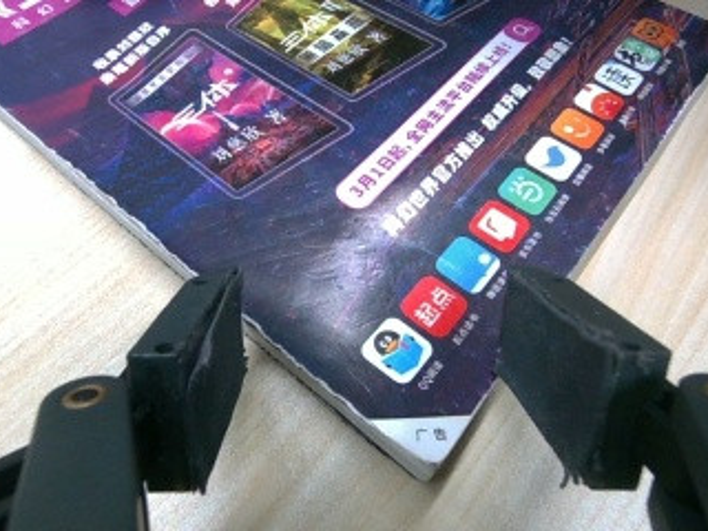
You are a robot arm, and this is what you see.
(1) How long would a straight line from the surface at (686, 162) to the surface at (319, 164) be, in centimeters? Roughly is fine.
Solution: 11 centimeters
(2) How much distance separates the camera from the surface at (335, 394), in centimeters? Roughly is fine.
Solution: 11 centimeters
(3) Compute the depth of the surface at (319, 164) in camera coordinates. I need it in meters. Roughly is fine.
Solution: 0.13 meters
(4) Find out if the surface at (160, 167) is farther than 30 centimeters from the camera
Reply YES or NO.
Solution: NO
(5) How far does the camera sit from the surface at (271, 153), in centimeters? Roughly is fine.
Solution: 13 centimeters
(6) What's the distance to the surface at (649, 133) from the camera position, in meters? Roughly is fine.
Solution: 0.15 meters
